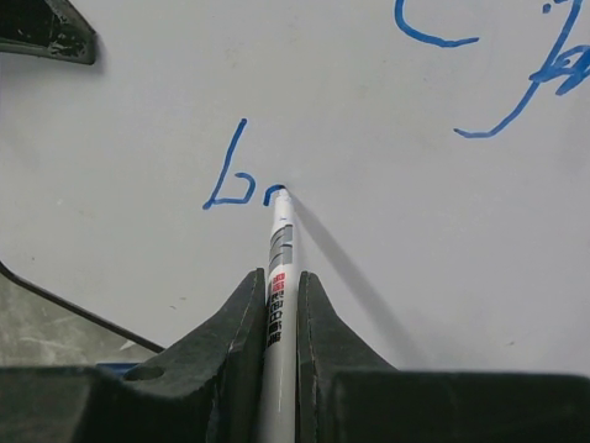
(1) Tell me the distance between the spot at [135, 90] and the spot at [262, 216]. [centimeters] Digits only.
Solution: 8
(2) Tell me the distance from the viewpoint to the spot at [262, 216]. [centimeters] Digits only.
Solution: 23
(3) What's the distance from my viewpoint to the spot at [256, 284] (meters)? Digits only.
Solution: 0.13
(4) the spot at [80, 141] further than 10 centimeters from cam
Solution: yes
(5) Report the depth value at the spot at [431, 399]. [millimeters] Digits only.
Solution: 34
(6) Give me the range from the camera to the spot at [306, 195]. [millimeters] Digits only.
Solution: 217
